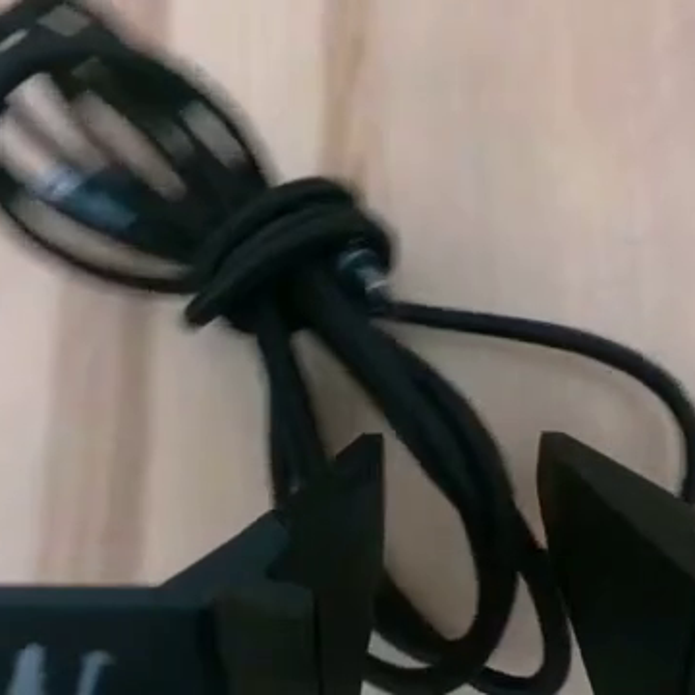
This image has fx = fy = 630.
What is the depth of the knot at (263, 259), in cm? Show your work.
Actual span ≈ 3.5 cm
Endpoints: (189, 285), (375, 220)
Span in pixels = √((375 − 189)² + (285 − 220)²) = 197 px
Distance = focal length × actual span ÷ span in pixels = 630 × 3.5 ÷ 197 = 11.2 cm
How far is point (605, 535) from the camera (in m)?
0.078
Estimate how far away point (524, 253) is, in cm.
13.0
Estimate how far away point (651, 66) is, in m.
0.131
